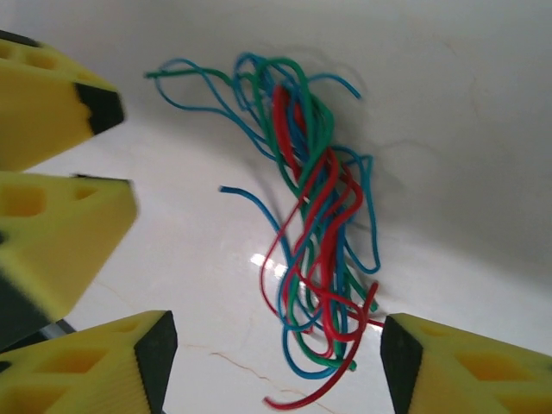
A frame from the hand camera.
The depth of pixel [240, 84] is 176 millimeters.
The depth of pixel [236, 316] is 192 millimeters.
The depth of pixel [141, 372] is 73 millimeters.
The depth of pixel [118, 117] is 140 millimeters.
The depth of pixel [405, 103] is 139 millimeters.
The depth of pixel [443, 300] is 139 millimeters.
